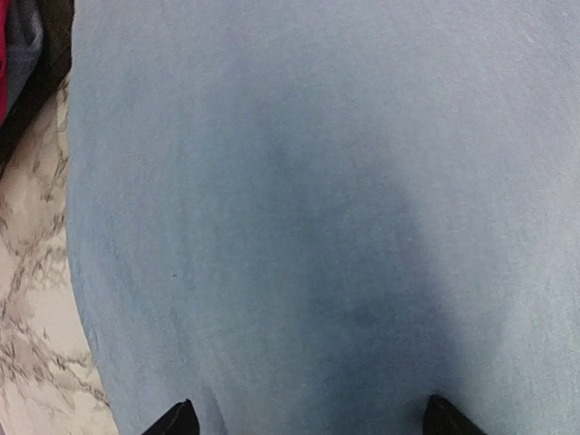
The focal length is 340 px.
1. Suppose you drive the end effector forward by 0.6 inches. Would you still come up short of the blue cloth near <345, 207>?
yes
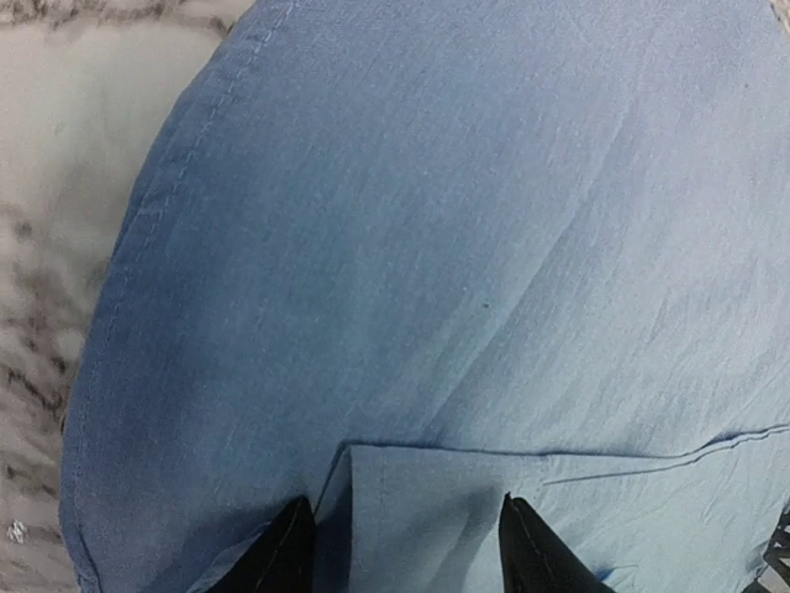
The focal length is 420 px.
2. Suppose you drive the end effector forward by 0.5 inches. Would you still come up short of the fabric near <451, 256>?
yes
